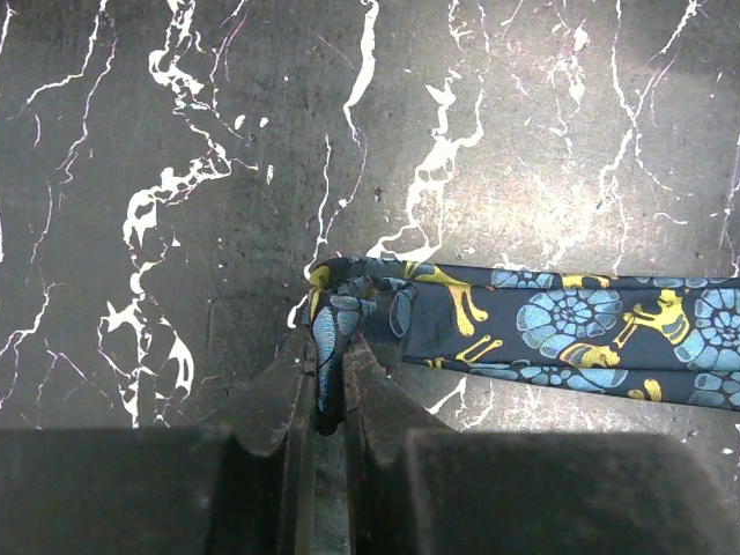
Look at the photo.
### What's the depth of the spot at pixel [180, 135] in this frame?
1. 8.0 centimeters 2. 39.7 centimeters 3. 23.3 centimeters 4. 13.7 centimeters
3. 23.3 centimeters

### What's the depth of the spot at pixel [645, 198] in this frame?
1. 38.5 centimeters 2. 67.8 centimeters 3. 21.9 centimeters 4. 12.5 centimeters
3. 21.9 centimeters

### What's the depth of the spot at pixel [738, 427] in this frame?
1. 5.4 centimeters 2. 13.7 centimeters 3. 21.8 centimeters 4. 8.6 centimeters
3. 21.8 centimeters

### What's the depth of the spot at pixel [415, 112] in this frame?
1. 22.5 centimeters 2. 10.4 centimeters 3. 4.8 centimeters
1. 22.5 centimeters

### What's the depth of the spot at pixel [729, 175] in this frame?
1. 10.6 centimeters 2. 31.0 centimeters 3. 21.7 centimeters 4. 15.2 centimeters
3. 21.7 centimeters

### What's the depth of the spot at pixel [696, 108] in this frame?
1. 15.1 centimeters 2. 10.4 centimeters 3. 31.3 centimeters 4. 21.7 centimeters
4. 21.7 centimeters

